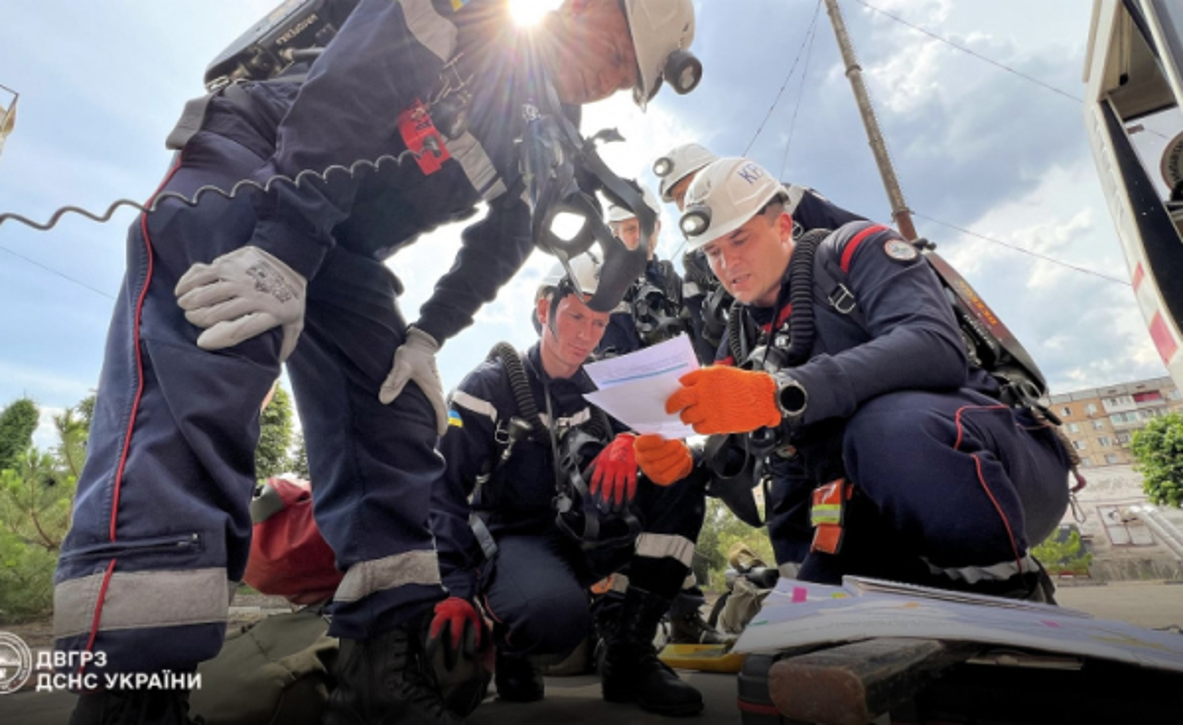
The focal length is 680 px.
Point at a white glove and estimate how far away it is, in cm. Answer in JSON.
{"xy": [243, 298], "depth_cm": 85.5}
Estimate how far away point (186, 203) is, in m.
0.876
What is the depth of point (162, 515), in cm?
73.5
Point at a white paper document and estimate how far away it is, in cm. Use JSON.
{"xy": [643, 387], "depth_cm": 114.8}
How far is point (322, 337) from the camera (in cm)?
118.5
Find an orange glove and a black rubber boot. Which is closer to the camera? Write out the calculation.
Orange glove: at (726, 400), depth ≈ 114.0 cm
Black rubber boot: at (641, 660), depth ≈ 139.5 cm
Depths: 114.0 < 139.5
Answer: orange glove
